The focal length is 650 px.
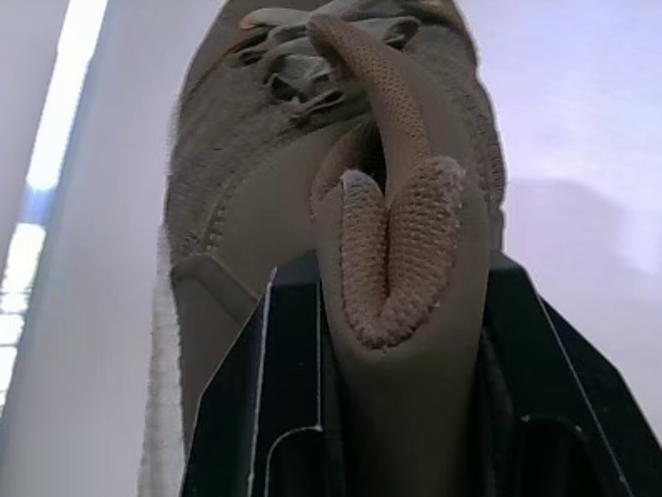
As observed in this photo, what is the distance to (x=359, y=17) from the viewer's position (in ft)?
0.435

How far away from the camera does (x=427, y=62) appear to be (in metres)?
0.115

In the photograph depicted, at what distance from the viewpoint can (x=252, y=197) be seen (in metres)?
0.107

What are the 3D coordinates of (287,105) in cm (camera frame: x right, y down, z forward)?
(-0.8, -2.6, 11.7)

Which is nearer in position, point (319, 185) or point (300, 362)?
point (300, 362)

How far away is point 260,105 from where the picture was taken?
123mm

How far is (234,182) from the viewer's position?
113mm

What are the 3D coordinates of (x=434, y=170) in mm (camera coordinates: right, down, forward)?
(12, -9, 74)

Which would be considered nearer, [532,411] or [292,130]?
[532,411]

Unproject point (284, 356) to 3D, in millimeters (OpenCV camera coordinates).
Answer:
(-5, 11, 66)

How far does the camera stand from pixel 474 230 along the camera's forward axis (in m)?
0.069

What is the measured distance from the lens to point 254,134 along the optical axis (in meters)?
0.119

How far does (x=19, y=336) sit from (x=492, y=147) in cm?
127.6

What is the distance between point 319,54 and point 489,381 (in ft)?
0.247

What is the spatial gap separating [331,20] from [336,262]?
1.99 inches

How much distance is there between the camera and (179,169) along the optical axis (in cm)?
13.1

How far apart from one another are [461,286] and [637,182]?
790 millimetres

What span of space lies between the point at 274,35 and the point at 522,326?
9.1 cm

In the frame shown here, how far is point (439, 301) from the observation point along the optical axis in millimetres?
65
